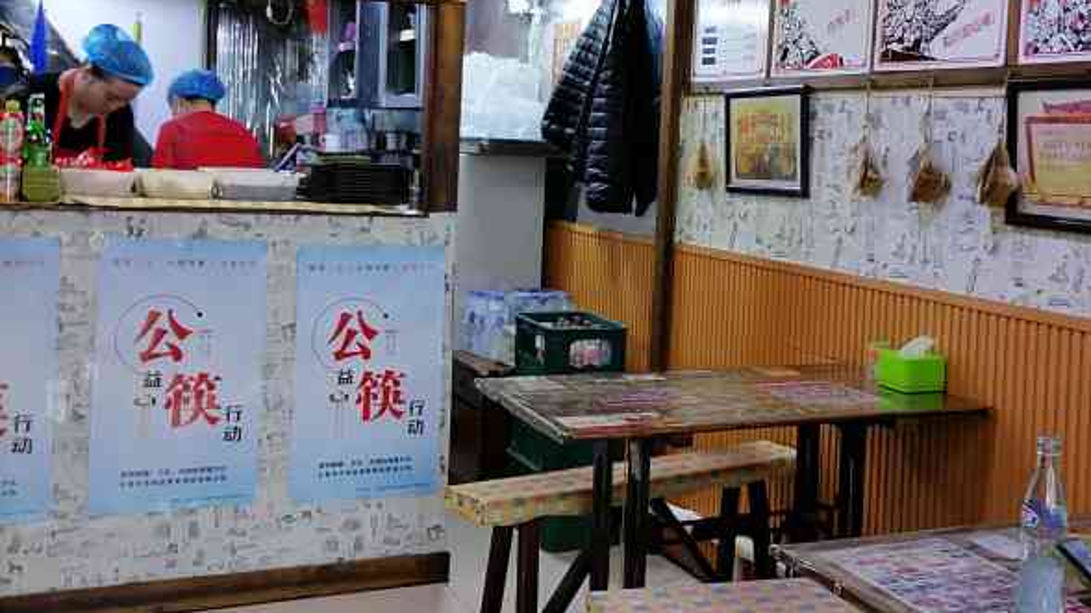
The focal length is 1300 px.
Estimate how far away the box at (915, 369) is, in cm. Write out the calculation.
Edges: (873, 371), (947, 375)
Actual span: about 17.0 cm
Span in pixels = sqrt((947 - 873)^2 + (375 - 371)^2) = 74 px
Depth = focal length * actual span / span in pixels = 1300 * 17.0 / 74 = 298.6 cm
